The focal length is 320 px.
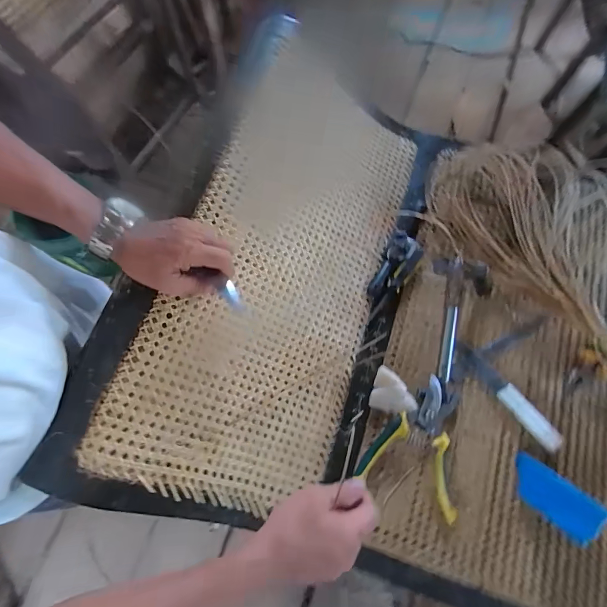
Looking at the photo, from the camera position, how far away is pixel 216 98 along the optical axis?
1518 mm

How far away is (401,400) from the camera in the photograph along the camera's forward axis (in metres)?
0.469

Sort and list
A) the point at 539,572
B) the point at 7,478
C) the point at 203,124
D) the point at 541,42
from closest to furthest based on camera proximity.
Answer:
the point at 7,478
the point at 539,572
the point at 203,124
the point at 541,42

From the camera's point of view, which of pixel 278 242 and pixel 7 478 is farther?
pixel 278 242

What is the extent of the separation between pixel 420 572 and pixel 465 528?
8.3 cm

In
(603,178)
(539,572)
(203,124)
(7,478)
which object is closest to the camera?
(7,478)

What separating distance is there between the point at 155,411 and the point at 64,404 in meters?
0.096

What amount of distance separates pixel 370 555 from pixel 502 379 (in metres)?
0.315

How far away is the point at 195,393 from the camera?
39.2 cm

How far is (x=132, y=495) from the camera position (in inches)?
13.40

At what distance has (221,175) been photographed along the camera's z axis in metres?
0.457

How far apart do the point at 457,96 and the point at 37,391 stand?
221.1cm

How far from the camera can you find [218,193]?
447mm

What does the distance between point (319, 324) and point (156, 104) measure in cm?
154.1

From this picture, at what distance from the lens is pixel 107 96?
1.402 m

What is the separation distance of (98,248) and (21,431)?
0.635ft

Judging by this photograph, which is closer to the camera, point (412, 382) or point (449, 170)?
point (412, 382)

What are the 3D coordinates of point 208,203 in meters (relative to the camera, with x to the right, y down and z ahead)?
(-0.129, -0.134, 0.441)

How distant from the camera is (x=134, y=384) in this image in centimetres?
36.1

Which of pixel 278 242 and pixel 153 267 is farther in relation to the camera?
pixel 278 242

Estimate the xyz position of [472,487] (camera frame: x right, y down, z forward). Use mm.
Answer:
(237, 259, 442)

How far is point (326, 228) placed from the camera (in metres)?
0.527

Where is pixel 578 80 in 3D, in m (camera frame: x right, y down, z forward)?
(1.299, -1.049, 1.620)
